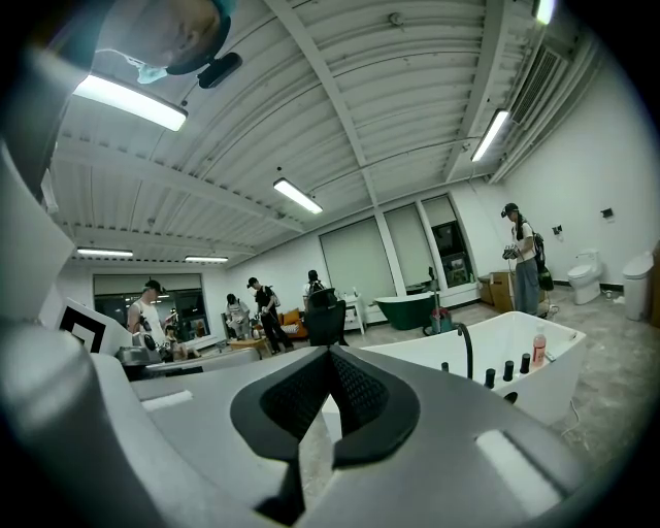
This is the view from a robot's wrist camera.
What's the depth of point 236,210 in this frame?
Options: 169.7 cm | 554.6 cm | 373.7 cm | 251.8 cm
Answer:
251.8 cm
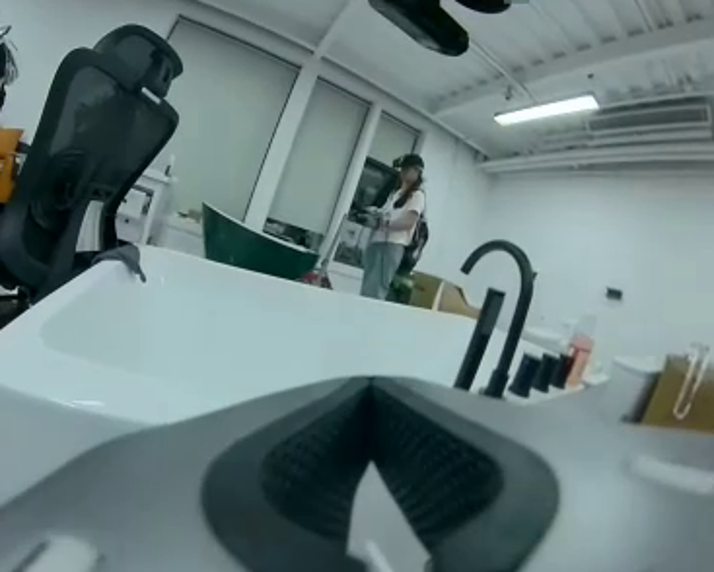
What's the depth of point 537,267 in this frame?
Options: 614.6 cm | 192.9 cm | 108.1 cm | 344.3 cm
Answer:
344.3 cm
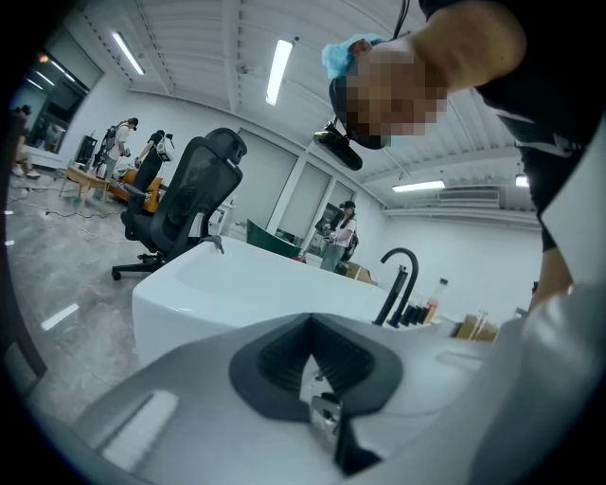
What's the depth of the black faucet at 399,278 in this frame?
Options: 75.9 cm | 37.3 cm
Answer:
37.3 cm
